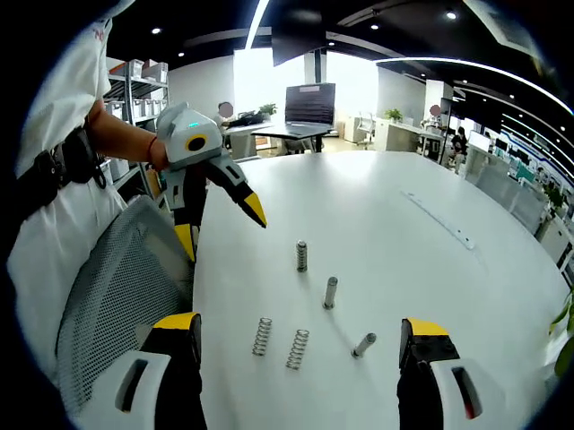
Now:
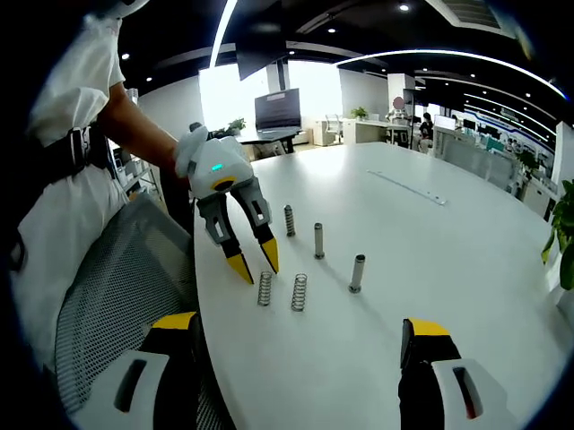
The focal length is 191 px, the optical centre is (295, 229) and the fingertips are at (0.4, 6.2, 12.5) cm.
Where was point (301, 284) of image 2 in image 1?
[302, 339]
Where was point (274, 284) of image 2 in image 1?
[274, 331]
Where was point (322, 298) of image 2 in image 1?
[323, 357]
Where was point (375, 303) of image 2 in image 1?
[375, 372]
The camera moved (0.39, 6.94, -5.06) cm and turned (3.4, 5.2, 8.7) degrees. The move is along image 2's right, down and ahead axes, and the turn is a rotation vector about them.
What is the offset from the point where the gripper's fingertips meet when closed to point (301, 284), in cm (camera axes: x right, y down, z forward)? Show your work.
Same point in image 1: (302, 339)
Lens distortion: too large to triangulate
Depth ≈ 24.4 cm
Right of the camera ≈ 0.8 cm
Down from the camera ≈ 7.3 cm
From the fingertips = (right, down, depth) - fingertips = (0.8, 7.3, 24.4) - (0.4, 6.2, 12.5) = (0.4, 1.1, 11.9) cm
If I closed now, would that point be between the fingertips? no
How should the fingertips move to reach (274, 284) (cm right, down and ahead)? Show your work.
Same point in image 1: (274, 331)
Lens distortion: too large to triangulate
Depth ≈ 25.5 cm
Right of the camera ≈ -2.8 cm
Down from the camera ≈ 7.6 cm
From the fingertips = (right, down, depth) - fingertips = (-2.8, 7.6, 25.5) - (0.4, 6.2, 12.5) = (-3.2, 1.4, 13.0) cm
If I closed now, would that point be between the fingertips? no
